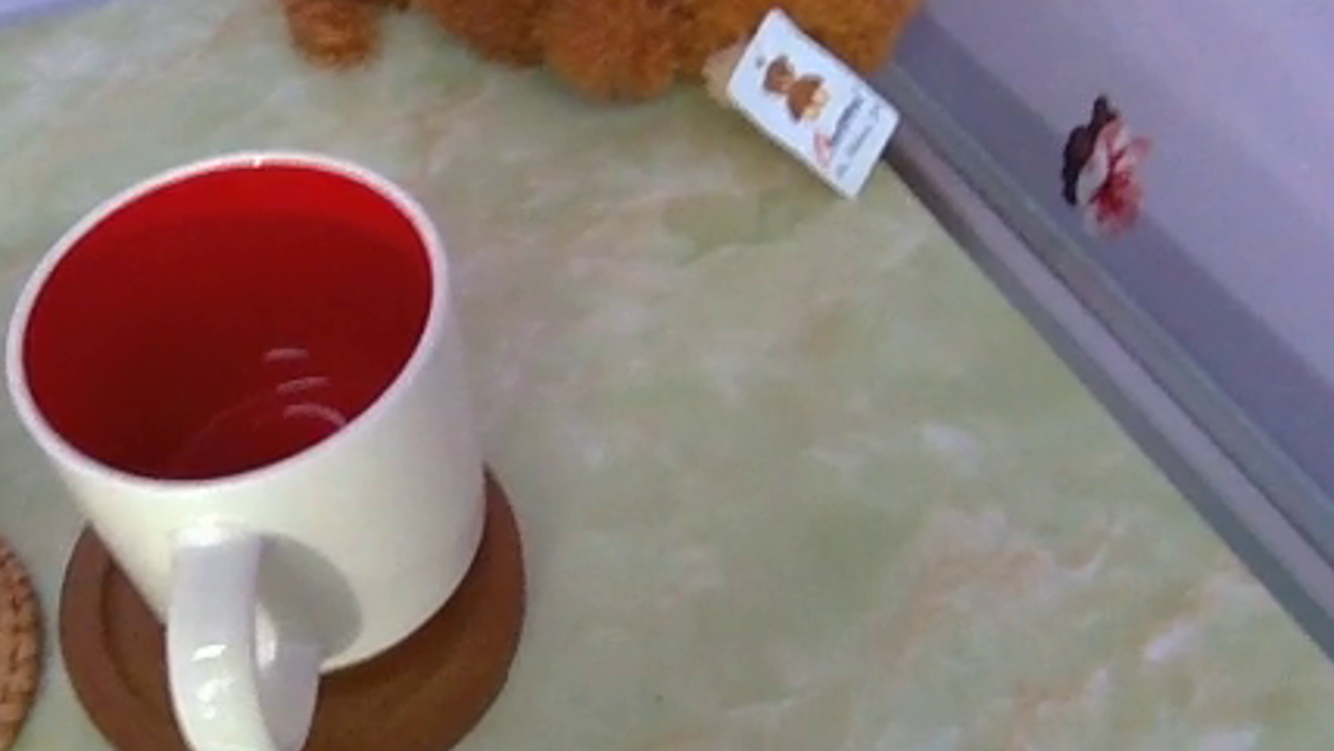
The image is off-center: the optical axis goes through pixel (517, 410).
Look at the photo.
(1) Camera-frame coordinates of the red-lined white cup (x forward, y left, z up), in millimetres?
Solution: (298, 63, -4)
